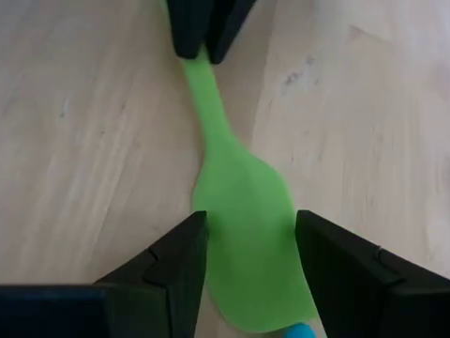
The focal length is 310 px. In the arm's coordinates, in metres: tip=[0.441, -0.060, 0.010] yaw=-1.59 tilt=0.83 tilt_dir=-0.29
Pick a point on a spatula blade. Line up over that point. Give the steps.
Spatula blade: pixel (242, 225)
Where the gripper would land: (243, 228)
Offset right in the picture ~ 0.000 m
Offset up in the picture ~ 0.001 m
Picture right, in the arm's axes = (cos(yaw), sin(yaw)) = (cos(-1.59), sin(-1.59)) = (-0.019, -1.000)
Picture up, in the arm's axes = (-sin(yaw), cos(yaw)) = (1.000, -0.019)
Move = offset right * picture right + offset up * picture up = 0.000 * (-0.019, -1.000) + 0.001 * (1.000, -0.019) = (0.001, 0.000) m
Goal = tip + move = (0.441, -0.060) + (0.001, 0.000) = (0.442, -0.060) m
Distance to move = sqrt(0.001**2 + 0.000**2) = 0.001 m
Lined up before moving (within 0.02 m)? 0.001 < 0.02, so yes
